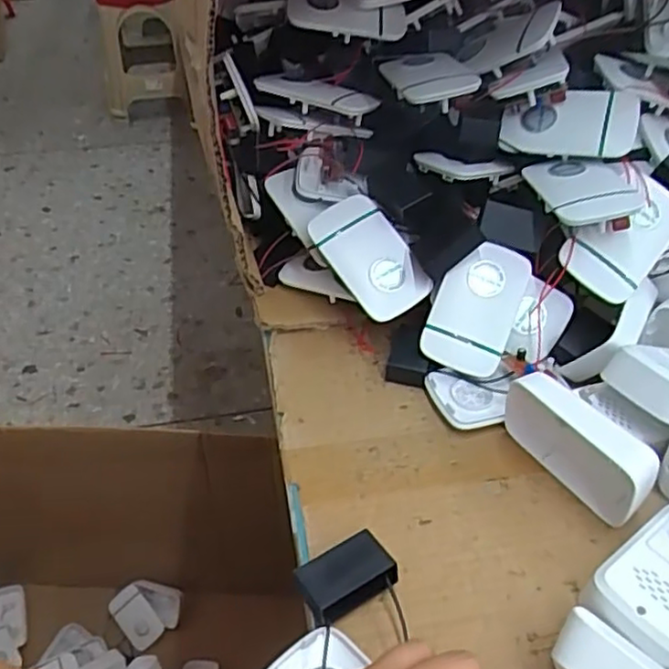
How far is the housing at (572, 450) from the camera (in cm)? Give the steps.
Opposite edges: (508, 392), (646, 497)
Real size ≈ 10.5 cm
Apparent size = √((646 − 508)² + (497 − 392)²) = 173 px
Focal length ≈ 670 px
Distance = focal length × real size / apparent size = 670 × 10.5 / 173 = 40.7 cm
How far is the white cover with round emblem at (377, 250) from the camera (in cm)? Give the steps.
Opposite edges: (329, 206), (410, 309)
Real size ≈ 9.7 cm
Apparent size = √((410 − 329)² + (309 − 206)²) = 131 px
Distance = focal length × real size / apparent size = 670 × 9.7 / 131 = 49.6 cm
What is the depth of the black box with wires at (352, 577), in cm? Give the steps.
Opposite edges: (305, 602), (387, 552)
Real size ≈ 5.1 cm
Apparent size = √((387 − 305)² + (602 − 552)²) = 96 px
Distance = focal length × real size / apparent size = 670 × 5.1 / 96 = 35.6 cm
